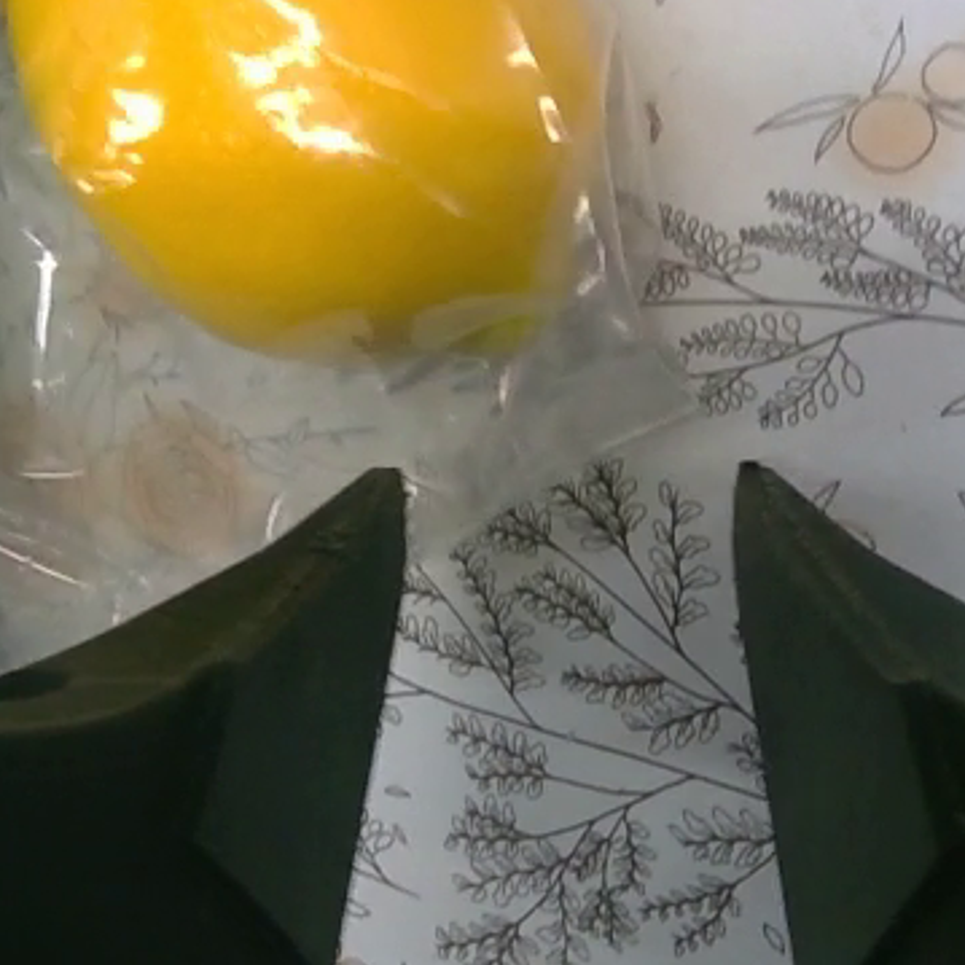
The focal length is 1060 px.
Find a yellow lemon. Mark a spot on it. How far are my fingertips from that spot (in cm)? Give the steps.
Where the fingertips would meet: at (569, 494), depth ≈ 14.9 cm
Yellow lemon: at (305, 36), depth ≈ 10.4 cm
Ahead = object depth - fingertip depth = 10.4 - 14.9 = -4.5 cm
Right of the fingertips ≈ -2.6 cm
Down from the fingertips ≈ -5.1 cm
Distance = √(ahead² + right² + down²) = √((-4.5)² + (-2.6)² + (-5.1)²) = 7.3 cm
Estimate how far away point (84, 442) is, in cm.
20.2
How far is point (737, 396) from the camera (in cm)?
15.7
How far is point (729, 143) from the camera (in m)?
0.152
